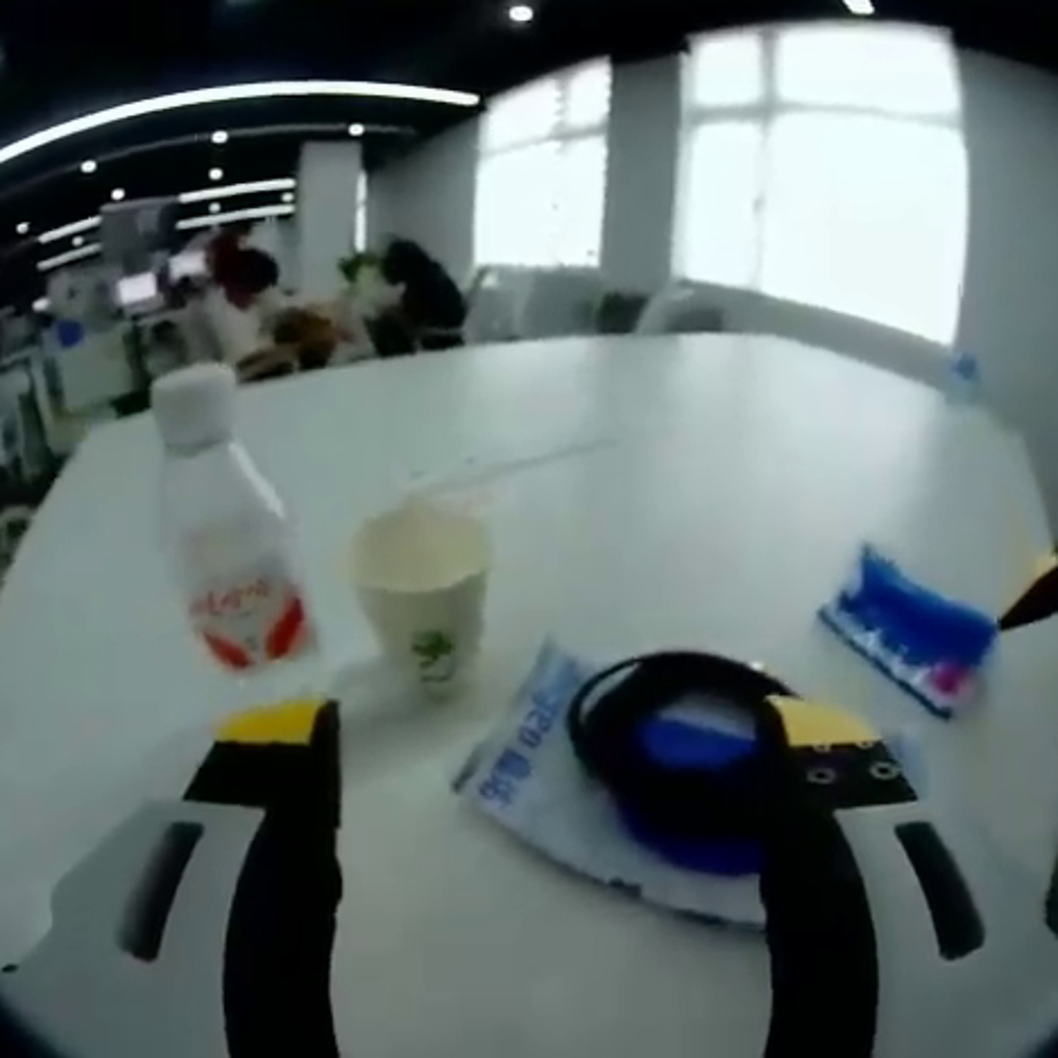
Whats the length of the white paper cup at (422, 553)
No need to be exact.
approx. 93 millimeters
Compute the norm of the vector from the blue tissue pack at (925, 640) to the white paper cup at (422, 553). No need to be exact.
approx. 322 millimeters
